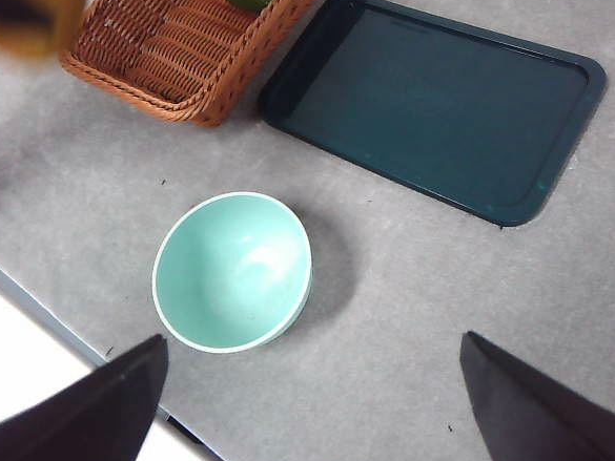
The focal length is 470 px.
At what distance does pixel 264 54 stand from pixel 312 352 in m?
0.28

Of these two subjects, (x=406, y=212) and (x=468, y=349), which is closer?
(x=468, y=349)

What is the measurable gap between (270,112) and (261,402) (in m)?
0.26

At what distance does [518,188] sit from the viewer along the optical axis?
1.191ft

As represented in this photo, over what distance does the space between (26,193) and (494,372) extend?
20.13 inches

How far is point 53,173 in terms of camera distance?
0.49 meters

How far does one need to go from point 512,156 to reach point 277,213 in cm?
19.1

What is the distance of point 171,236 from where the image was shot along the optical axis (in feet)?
1.23

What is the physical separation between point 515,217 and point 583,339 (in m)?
0.10

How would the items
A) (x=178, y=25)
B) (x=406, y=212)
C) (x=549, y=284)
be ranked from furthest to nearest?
(x=178, y=25) > (x=406, y=212) > (x=549, y=284)

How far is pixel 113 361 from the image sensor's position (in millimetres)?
106

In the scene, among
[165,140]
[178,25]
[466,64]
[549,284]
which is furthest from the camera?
[178,25]

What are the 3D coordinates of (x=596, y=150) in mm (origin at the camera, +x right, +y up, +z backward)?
(222, 61, -363)

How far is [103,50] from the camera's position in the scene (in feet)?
1.62

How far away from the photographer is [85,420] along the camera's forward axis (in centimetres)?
8.6

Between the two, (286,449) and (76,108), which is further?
(76,108)

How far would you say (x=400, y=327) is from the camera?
349 millimetres

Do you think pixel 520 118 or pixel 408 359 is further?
pixel 520 118

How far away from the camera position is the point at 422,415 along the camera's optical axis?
0.32 meters

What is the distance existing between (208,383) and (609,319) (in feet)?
0.95

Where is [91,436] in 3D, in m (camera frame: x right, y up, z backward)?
(-0.040, -0.038, -0.088)

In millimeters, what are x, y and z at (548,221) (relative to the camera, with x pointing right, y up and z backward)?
(179, 7, -352)

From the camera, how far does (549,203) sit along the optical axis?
0.36 m
